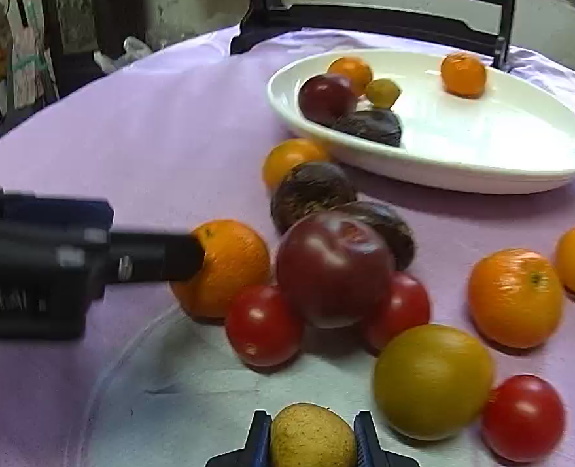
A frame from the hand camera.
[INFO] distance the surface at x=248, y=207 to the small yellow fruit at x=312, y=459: 15.5 cm.
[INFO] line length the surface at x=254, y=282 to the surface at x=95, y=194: 16.9 cm.
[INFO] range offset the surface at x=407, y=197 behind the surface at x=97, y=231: 11.4 cm.
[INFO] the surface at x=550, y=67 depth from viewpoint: 44.3 cm.
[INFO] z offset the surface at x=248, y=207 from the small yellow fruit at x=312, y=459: 13.3 cm.
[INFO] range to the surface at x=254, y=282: 15.8 cm.
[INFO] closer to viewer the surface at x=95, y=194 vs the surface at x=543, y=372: The surface at x=543, y=372.
